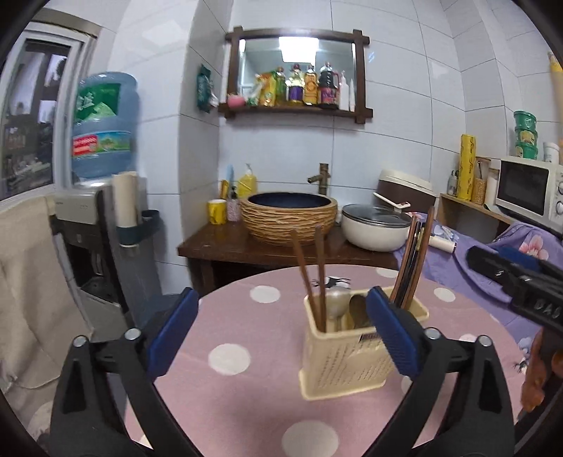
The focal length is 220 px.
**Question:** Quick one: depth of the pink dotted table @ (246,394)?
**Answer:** Roughly 24.0 cm.

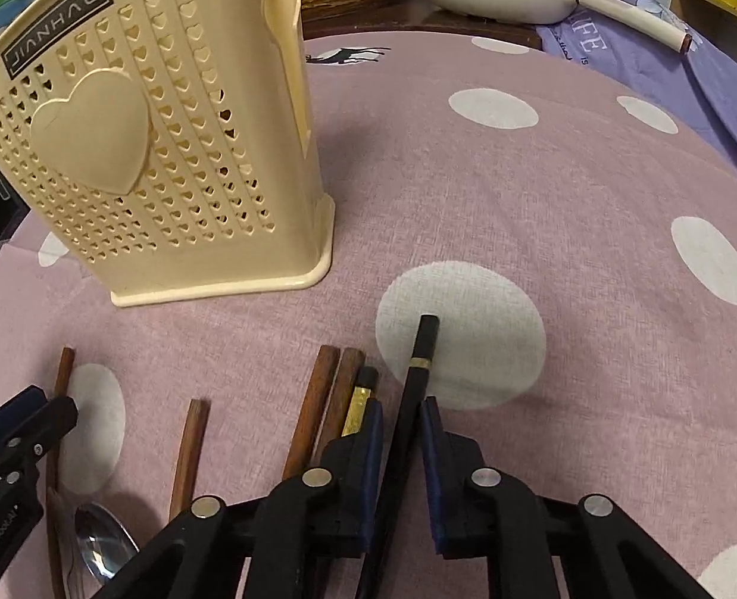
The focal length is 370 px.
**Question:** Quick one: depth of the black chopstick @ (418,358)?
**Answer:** Roughly 13.4 cm.

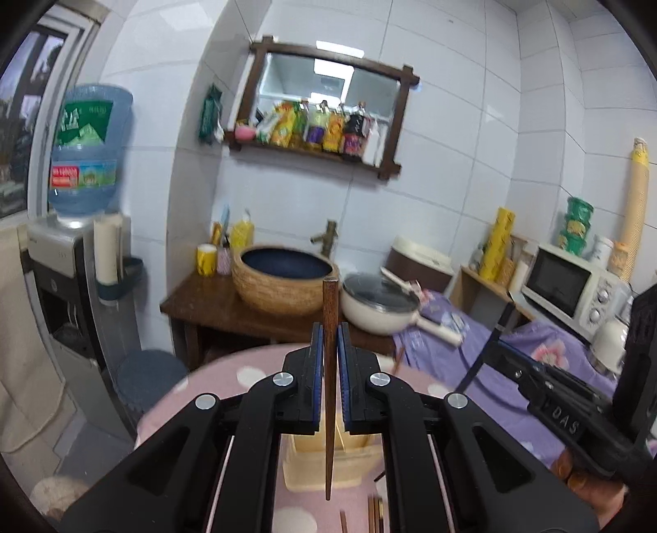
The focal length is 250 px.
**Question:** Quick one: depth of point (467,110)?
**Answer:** Roughly 96.0 cm.

